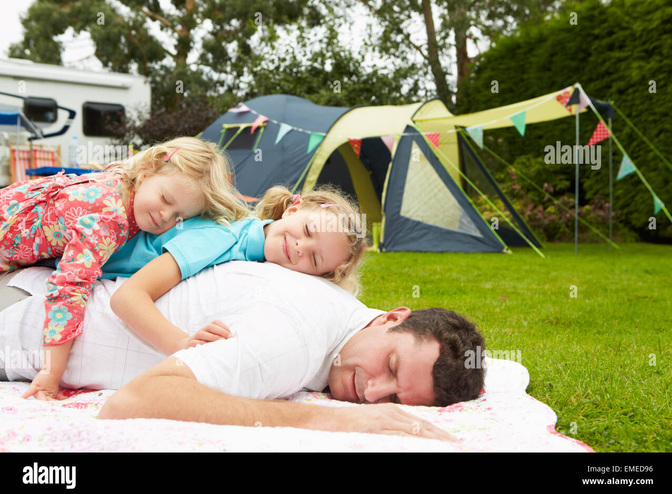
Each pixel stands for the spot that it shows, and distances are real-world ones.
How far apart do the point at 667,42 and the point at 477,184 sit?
332cm

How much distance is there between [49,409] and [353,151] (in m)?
7.66

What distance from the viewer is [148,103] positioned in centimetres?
1215

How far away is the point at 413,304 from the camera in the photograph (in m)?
3.77

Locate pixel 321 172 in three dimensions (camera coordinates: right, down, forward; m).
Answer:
(-0.21, -1.11, 8.72)

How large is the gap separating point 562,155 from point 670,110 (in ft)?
6.01

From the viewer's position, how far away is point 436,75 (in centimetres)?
1436

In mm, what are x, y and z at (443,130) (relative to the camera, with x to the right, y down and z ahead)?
(1401, -1524, 7636)

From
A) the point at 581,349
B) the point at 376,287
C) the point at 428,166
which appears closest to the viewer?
the point at 581,349

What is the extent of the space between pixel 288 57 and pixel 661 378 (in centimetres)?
1123

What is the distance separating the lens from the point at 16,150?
9.10 meters

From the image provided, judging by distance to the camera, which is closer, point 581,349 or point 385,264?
point 581,349

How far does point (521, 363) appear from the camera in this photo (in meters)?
2.43

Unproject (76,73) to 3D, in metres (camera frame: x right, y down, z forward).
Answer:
(-4.95, -3.32, 11.20)

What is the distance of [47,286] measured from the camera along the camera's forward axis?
1.84m

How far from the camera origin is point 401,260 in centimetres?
622

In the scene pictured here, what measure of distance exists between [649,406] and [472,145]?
8060 mm

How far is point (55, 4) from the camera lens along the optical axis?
52.1 feet

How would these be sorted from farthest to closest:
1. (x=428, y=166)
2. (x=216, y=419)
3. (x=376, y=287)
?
1. (x=428, y=166)
2. (x=376, y=287)
3. (x=216, y=419)

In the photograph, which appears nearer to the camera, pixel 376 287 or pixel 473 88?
pixel 376 287

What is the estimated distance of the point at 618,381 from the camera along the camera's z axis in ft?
6.97

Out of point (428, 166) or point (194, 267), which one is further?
point (428, 166)

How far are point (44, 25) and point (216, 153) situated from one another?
16.3 metres
